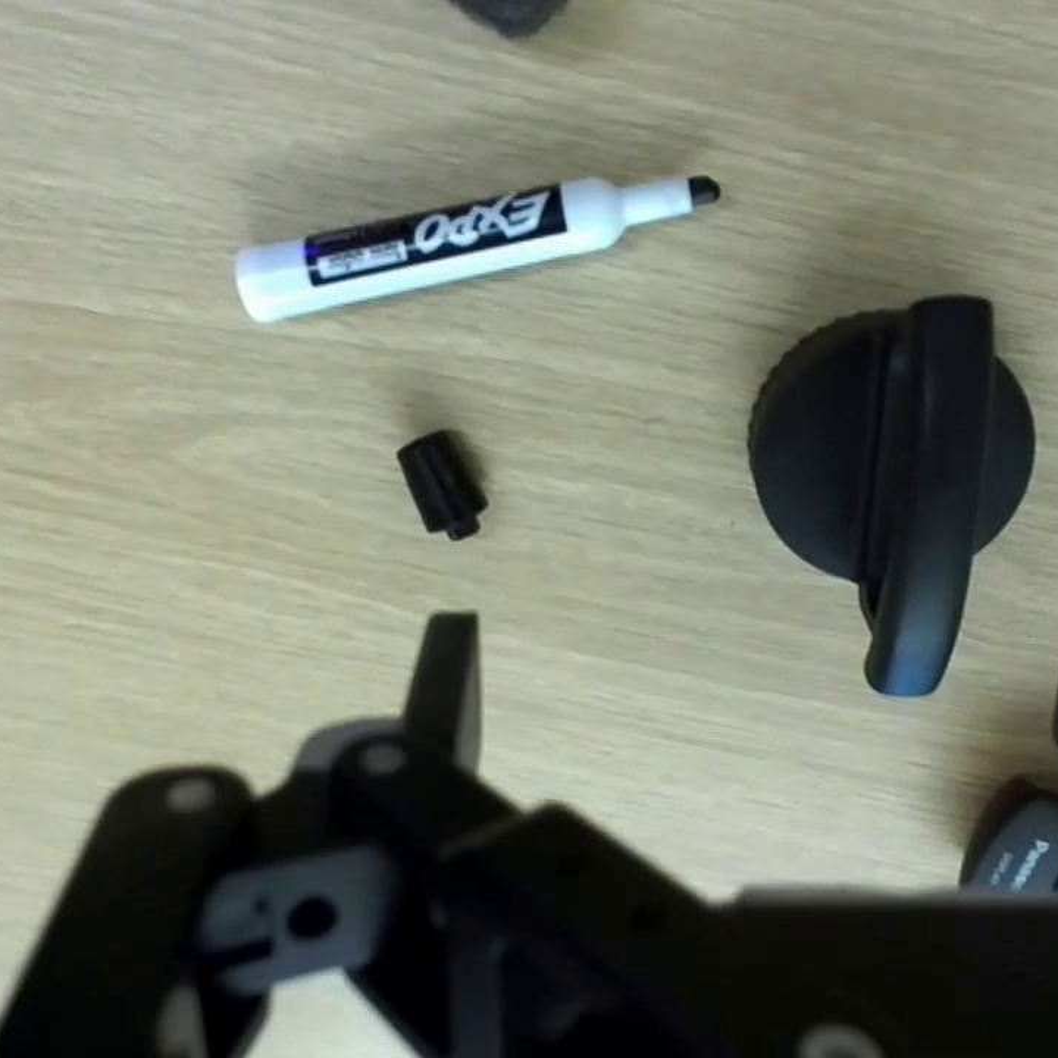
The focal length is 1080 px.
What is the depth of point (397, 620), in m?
0.312
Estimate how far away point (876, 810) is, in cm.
32.6
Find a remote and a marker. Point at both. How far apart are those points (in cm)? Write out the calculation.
Remote: pixel (1048, 847), depth ≈ 29.7 cm
Marker: pixel (415, 252), depth ≈ 25.5 cm
Gap across the image ≈ 22.8 cm
Depth gap = 29.7 − 25.5 = 4.2 cm
Total distance = √(gap across the image² + depth gap²) = √(22.8² + 4.2²) = 23.2 cm
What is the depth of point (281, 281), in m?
0.258
